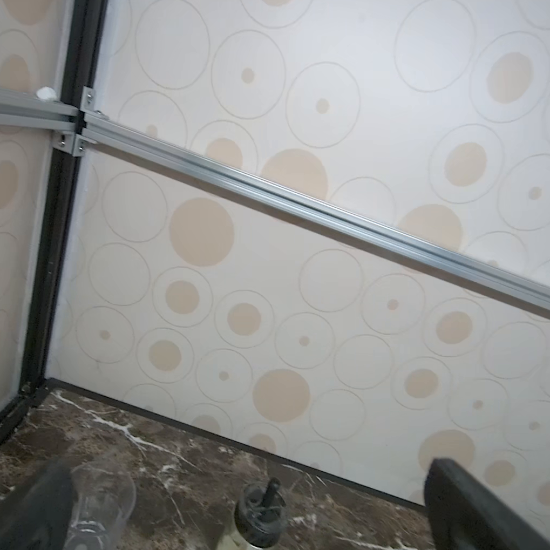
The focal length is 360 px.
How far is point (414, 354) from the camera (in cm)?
63.1
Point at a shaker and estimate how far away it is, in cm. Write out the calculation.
Position in the image: (248, 544)
Opposite edges: (229, 525), (274, 547)
Size in pixels = sqrt((274 - 229)^2 + (547 - 525)^2) = 50 px
True size: about 5.6 cm
Distance from the camera = focal length * true size / size in pixels = 360 * 5.6 / 50 = 40.3 cm
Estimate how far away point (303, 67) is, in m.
0.50
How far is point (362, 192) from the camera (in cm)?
54.5
